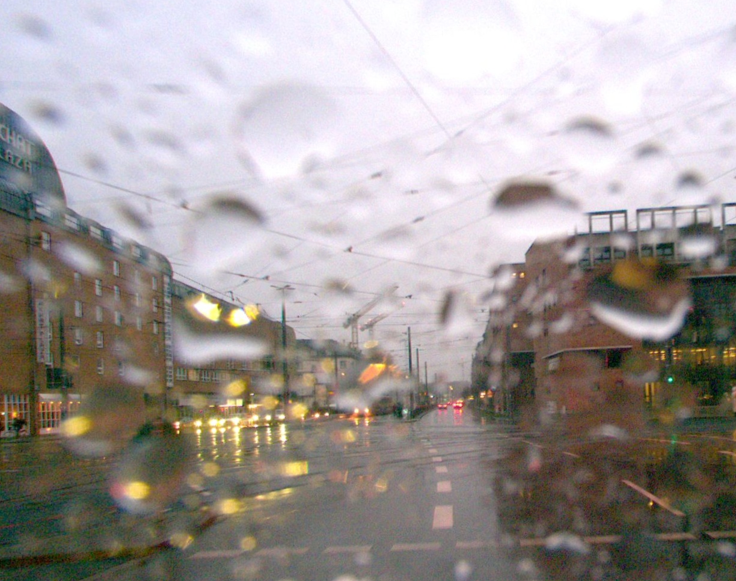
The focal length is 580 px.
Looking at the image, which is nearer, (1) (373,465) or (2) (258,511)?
(2) (258,511)

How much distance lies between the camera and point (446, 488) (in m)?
10.1

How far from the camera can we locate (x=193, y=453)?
343 inches

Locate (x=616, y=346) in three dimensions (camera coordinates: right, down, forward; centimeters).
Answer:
(2451, 496, 5396)

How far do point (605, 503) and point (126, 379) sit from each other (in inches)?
2976

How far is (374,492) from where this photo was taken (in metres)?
9.98

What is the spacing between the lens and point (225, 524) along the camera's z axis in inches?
320

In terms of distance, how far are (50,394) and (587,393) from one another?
166 ft

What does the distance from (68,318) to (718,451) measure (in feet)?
217

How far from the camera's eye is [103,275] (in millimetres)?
75112

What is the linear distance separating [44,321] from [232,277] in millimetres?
42032

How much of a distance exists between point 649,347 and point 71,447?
173ft

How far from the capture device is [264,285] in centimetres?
2732

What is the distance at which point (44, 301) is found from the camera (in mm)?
63193

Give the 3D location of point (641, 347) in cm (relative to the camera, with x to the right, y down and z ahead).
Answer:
(2689, 501, 5294)

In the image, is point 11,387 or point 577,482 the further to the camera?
point 11,387

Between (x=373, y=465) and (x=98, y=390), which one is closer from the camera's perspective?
(x=373, y=465)

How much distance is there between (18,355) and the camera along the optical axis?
60.9m

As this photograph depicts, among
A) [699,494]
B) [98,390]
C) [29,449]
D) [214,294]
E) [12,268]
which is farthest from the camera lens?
[98,390]

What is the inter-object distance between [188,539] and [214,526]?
0.60 metres

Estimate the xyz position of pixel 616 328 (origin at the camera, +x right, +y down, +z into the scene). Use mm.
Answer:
(24551, 3161, 54205)

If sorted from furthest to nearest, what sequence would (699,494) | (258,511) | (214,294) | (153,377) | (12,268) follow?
(153,377), (12,268), (214,294), (258,511), (699,494)

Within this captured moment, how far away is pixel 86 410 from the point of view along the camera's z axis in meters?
68.7
